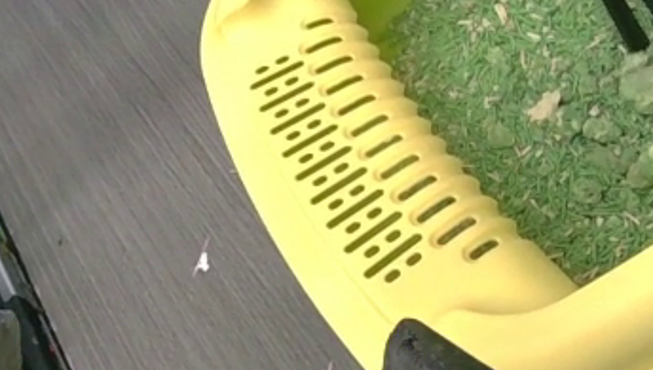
From this vantage point, how far off is the spot at pixel x=414, y=228 in m? Round it. Just the number.
=> 0.31
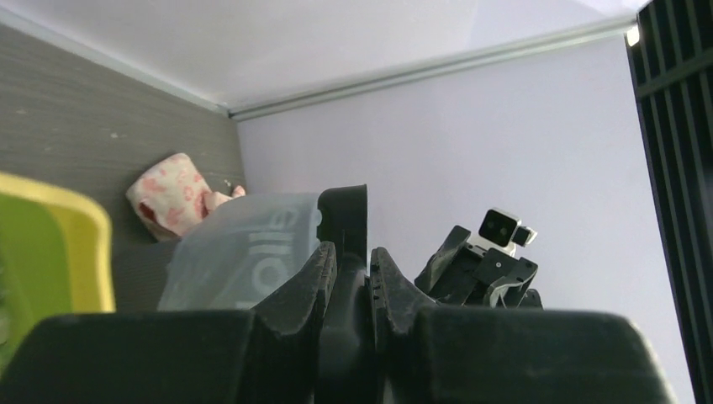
From this vantage point, how far off is the spot at pixel x=54, y=276 in m? Round it. Just the number.
=> 0.35
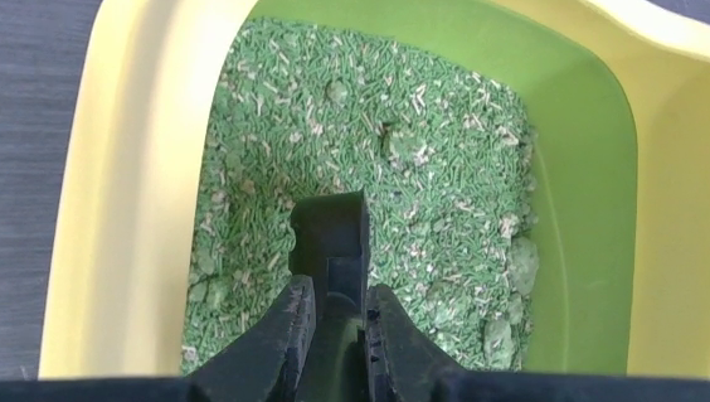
From this vantage point, how far off is the spot at pixel x=203, y=189 in m? Round it. Just the number.
=> 0.25
